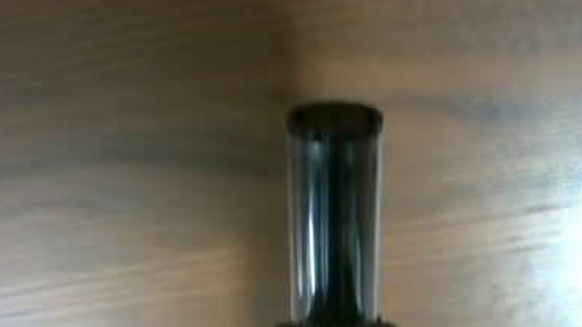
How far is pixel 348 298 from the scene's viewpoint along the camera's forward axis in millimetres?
80

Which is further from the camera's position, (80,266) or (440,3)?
(80,266)

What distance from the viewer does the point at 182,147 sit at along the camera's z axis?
0.369ft

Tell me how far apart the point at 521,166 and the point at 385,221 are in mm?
31

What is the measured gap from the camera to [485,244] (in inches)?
4.34

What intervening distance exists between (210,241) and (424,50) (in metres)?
0.065

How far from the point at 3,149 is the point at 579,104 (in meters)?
0.124

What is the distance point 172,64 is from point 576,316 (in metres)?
0.107

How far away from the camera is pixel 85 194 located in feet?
0.398

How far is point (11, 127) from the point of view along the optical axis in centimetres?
11.7

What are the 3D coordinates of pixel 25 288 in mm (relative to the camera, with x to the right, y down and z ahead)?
(-67, 32, 135)

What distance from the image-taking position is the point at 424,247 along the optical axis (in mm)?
113

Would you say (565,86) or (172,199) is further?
(172,199)

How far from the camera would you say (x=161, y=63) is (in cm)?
10.6

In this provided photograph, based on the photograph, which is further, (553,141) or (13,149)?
(13,149)

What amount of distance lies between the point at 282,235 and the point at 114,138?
0.139 feet

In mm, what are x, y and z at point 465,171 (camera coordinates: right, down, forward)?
(37, 2, 104)

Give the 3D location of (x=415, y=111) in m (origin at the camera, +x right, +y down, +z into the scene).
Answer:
(0.025, -0.010, 0.101)

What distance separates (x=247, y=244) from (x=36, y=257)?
0.177 feet

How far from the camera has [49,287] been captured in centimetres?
13.4

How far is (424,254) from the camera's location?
0.373ft
